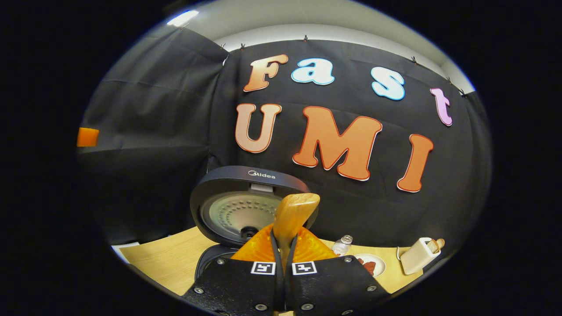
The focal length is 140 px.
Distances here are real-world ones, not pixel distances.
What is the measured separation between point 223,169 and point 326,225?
64.3 centimetres

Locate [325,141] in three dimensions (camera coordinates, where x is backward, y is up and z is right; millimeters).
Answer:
(-590, 102, 192)

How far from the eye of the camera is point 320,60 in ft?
1.84

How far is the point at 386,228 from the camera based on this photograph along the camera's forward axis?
49.4 centimetres

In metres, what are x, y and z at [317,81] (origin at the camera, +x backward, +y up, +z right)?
(-0.582, 0.454, 0.177)

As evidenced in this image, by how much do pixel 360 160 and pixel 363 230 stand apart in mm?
412

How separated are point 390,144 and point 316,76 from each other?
1.710 ft

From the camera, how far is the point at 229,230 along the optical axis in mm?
239

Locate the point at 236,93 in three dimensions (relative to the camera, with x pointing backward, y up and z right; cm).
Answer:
(-77.7, 50.2, -29.2)

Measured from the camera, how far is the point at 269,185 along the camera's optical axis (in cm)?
16.7

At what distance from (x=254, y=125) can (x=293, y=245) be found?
2.365 ft

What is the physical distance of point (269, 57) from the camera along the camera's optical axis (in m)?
0.66

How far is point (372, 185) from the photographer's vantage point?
0.53 metres

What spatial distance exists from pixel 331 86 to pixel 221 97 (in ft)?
2.33

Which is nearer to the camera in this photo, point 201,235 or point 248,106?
point 201,235

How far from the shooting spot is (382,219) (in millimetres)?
509

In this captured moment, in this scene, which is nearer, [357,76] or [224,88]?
[357,76]

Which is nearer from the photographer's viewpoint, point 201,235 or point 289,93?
point 201,235

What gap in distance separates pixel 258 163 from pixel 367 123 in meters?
0.59

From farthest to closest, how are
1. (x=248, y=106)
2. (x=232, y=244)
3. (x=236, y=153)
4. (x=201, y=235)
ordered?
(x=236, y=153) → (x=248, y=106) → (x=201, y=235) → (x=232, y=244)

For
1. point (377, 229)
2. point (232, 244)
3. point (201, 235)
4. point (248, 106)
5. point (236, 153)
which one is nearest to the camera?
point (232, 244)

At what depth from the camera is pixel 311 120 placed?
60.2 cm

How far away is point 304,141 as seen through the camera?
0.63m
